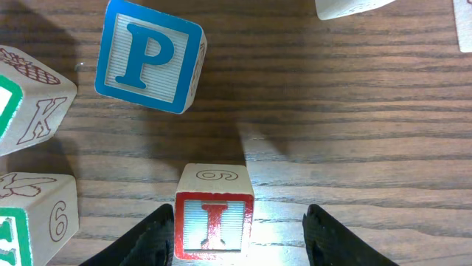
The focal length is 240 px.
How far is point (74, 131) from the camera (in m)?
0.109
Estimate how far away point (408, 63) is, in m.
0.114
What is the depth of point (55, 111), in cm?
9.7
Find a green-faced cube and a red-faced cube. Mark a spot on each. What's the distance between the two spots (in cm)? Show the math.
Green-faced cube: pixel (38, 92), depth ≈ 8.2 cm
Red-faced cube: pixel (215, 192), depth ≈ 8.8 cm
Difference in the image plane ≈ 7.1 cm
Depth difference = 8.8 - 8.2 = 0.6 cm
Total distance = sqrt(difference in the image plane^2 + depth difference^2) = sqrt(7.1^2 + 0.6^2) = 7.1 cm
